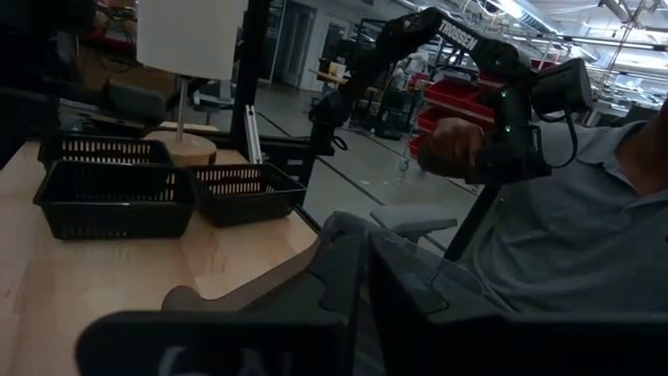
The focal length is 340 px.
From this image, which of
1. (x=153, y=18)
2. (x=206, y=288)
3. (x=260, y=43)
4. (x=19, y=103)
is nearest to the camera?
(x=19, y=103)

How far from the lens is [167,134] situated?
0.669m

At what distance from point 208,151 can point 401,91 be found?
393.1cm

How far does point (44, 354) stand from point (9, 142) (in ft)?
0.564

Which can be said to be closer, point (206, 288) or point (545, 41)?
point (206, 288)

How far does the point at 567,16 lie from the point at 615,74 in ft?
3.152

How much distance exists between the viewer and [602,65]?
429.5cm

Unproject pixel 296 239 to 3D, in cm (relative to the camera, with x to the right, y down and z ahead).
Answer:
(-5.9, 7.3, 50.6)

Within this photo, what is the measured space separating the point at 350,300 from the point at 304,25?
5293 millimetres

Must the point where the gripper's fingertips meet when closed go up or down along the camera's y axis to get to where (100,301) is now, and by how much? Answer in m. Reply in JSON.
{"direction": "down", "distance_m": 0.084}

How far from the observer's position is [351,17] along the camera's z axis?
15.595 feet

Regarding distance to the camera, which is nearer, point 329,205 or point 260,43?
point 260,43

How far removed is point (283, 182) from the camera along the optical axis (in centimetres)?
58.8

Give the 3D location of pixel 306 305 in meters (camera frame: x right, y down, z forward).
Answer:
(-0.005, 0.021, 0.061)

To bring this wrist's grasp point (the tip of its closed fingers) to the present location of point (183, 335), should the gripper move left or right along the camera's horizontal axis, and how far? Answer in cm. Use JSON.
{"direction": "left", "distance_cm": 2.5}

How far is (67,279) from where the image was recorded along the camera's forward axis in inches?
12.79

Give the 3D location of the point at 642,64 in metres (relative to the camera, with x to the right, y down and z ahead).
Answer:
(3.769, -1.559, 4.123)

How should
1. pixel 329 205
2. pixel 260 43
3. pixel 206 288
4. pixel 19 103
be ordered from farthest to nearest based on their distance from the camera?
pixel 329 205, pixel 260 43, pixel 206 288, pixel 19 103

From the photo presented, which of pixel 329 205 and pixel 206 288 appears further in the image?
pixel 329 205

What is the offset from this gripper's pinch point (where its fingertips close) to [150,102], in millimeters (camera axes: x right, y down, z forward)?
(-137, -79, 120)

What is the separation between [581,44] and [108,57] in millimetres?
5316

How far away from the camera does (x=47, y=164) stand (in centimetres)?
41.3

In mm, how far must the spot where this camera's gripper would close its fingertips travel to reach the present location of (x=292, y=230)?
428

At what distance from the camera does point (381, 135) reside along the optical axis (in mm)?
4480

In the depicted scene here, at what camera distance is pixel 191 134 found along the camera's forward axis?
713 millimetres

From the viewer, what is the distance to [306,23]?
15.637ft
